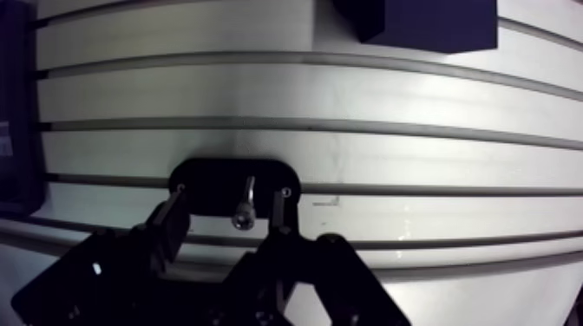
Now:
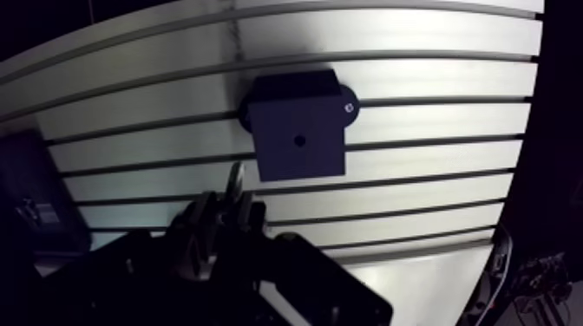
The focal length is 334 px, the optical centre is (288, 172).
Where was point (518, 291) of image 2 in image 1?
out of view
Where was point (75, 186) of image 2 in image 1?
[50, 95]
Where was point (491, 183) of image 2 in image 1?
out of view
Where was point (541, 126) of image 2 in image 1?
hidden
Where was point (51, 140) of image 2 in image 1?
[45, 20]
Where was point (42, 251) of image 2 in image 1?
out of view
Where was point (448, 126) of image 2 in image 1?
[560, 71]
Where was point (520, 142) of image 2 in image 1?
out of view
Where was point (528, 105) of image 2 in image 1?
out of view
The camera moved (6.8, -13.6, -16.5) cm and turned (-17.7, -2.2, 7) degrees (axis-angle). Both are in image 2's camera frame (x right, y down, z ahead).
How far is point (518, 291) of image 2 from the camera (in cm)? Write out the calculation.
In image 1: out of view, so can't triangulate
Depth ≈ 182.0 cm
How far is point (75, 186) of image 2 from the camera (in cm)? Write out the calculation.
In image 1: (50, 95)
Lens distortion: too large to triangulate
Depth ≈ 38.8 cm
